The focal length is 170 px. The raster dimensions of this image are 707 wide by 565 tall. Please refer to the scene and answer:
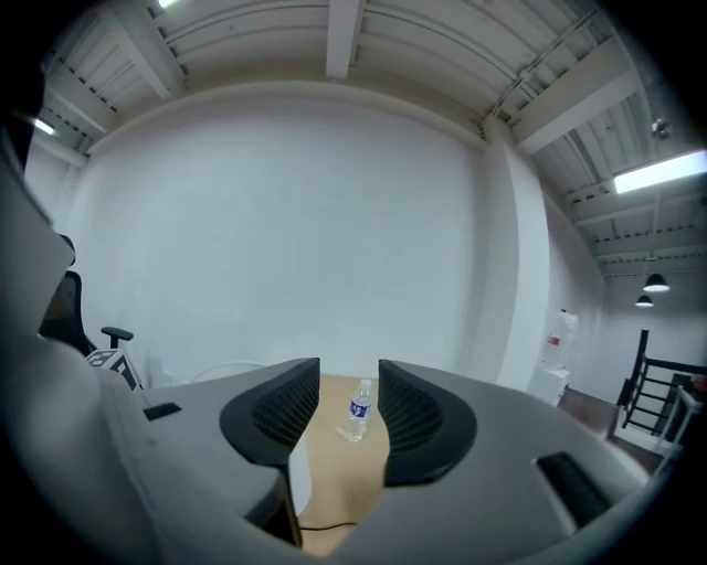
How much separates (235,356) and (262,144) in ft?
4.198

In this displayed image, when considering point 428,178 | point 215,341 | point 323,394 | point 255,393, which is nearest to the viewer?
point 255,393

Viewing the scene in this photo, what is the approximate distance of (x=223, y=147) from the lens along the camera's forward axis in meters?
0.754

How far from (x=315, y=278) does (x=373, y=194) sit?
1.893ft

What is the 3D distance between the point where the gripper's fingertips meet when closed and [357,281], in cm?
76.9

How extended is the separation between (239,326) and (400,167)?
133.4cm

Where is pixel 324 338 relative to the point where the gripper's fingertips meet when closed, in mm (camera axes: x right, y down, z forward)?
(-126, 257, 738)

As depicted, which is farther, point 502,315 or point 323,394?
point 502,315

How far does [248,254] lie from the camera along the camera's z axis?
0.797m

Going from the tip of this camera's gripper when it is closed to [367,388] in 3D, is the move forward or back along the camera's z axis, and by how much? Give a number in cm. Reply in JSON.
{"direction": "forward", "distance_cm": 33.3}

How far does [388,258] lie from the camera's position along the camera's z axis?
89.7 centimetres

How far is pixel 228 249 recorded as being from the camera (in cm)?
78.2

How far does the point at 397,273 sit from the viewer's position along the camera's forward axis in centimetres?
90.2

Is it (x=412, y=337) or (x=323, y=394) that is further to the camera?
(x=412, y=337)

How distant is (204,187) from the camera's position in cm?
75.3

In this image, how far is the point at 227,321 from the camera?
2.546 feet

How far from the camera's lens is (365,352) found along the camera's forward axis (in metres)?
0.870

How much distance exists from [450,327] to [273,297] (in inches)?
41.86

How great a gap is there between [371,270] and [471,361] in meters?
0.969

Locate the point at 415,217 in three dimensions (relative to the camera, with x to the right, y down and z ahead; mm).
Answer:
(397, -369, 922)

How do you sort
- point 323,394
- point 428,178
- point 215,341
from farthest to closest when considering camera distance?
point 428,178
point 215,341
point 323,394

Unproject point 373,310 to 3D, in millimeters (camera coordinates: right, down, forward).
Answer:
(132, 168, 882)

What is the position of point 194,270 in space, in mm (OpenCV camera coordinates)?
(-888, -50, 753)

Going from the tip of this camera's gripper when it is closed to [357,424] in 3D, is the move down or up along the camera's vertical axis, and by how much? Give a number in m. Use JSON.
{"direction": "down", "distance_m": 0.395}

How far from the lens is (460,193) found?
971mm

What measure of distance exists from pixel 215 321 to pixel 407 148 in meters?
1.597
